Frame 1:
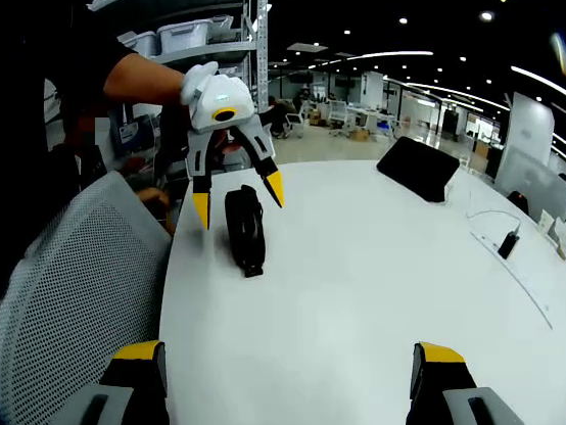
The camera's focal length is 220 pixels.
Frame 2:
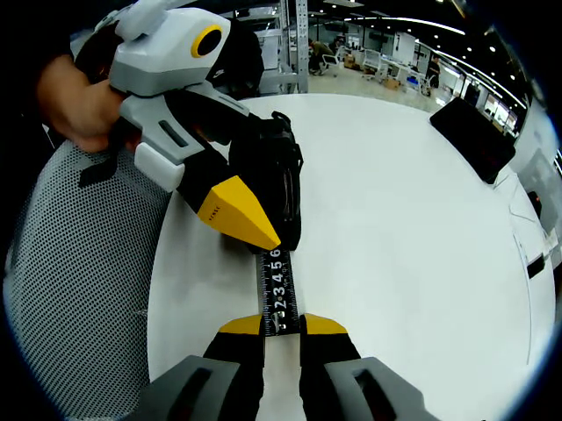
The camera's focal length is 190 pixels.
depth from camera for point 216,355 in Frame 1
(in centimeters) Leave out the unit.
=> 17.3
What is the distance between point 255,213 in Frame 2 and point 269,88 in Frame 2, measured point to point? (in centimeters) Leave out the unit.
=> 108.8
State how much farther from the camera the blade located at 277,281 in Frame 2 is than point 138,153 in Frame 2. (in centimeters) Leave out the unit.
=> 4.3
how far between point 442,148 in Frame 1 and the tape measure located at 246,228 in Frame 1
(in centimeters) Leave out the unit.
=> 523.1
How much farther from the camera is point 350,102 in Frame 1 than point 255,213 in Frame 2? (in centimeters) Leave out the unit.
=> 438.4
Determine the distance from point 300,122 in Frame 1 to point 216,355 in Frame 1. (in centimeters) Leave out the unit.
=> 399.2
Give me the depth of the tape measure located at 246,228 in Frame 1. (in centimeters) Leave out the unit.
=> 26.8
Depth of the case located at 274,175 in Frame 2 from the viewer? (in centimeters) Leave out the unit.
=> 10.8
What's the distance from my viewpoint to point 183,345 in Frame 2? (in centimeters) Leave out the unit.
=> 11.3
